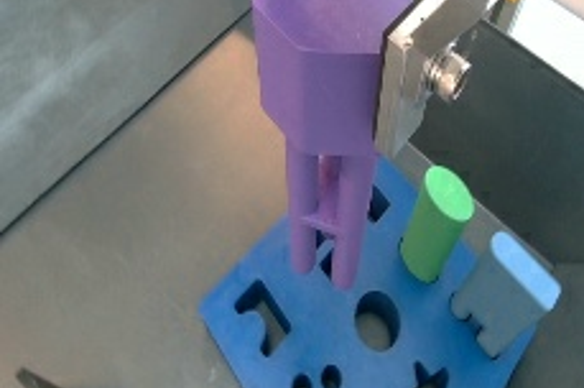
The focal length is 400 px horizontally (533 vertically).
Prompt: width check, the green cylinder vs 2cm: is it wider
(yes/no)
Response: yes

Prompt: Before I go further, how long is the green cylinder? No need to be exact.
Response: 10cm

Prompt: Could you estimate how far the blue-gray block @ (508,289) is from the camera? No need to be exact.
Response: 30cm

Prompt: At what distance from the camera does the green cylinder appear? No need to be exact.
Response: 31cm

